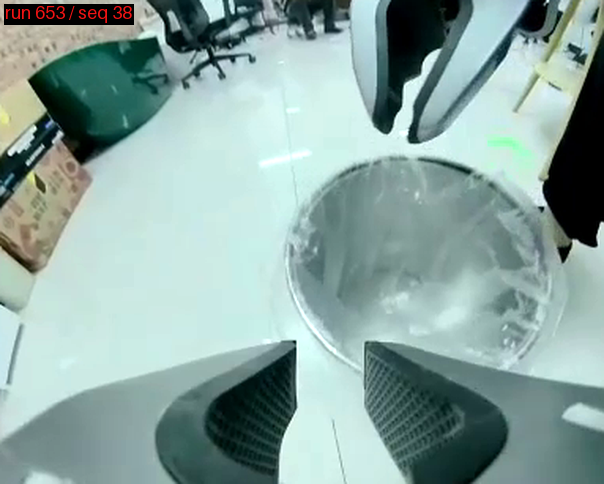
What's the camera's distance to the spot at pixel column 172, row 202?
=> 818 millimeters
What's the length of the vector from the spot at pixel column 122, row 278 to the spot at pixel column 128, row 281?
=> 38 millimeters
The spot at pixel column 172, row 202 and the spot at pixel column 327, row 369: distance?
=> 756 millimeters
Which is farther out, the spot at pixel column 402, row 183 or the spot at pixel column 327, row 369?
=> The spot at pixel column 327, row 369
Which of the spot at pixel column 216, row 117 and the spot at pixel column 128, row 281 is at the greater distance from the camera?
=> The spot at pixel column 216, row 117
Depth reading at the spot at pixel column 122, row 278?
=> 660 millimeters
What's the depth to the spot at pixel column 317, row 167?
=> 754 millimeters
